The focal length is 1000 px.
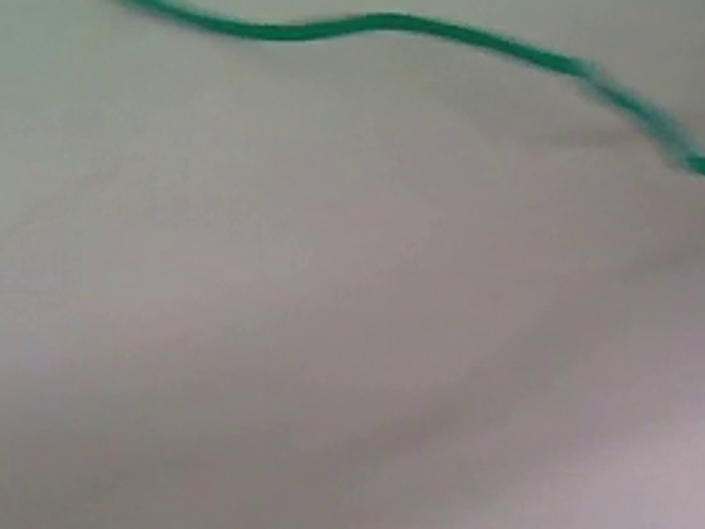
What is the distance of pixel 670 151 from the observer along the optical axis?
0.716ft

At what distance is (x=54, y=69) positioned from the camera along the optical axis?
0.181m

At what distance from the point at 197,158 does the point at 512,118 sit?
0.218 ft

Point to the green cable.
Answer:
(352, 29)

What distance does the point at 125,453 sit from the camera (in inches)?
6.29

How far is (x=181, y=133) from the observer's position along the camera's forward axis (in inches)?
7.23

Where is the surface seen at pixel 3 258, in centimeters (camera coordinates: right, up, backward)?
(-5.6, 0.1, -16.6)

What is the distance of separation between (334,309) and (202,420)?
0.103 feet

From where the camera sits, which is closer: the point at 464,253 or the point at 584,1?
the point at 464,253

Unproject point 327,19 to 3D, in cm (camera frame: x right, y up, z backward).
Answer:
(-0.5, 4.8, -20.2)

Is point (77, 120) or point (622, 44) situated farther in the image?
point (622, 44)

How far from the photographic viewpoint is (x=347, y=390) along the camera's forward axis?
0.175 meters

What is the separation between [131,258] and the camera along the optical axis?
172 millimetres

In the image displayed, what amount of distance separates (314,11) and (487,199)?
0.050 m

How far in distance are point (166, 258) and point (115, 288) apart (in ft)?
0.034

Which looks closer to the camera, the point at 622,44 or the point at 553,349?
the point at 553,349

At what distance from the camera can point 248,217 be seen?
0.595ft

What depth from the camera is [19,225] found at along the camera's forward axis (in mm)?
169
